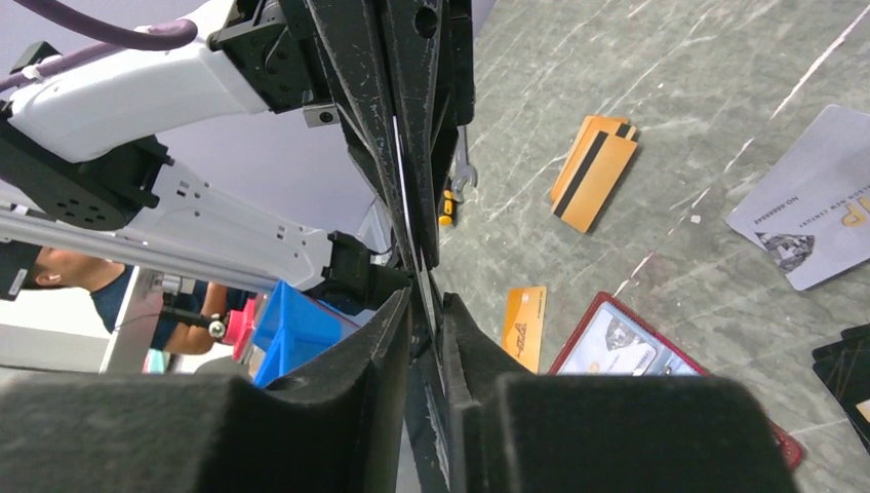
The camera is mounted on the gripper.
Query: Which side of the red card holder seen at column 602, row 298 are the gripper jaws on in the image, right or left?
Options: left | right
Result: left
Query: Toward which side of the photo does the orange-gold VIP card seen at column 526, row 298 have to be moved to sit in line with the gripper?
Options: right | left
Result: left
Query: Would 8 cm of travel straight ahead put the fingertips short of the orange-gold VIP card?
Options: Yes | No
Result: Yes
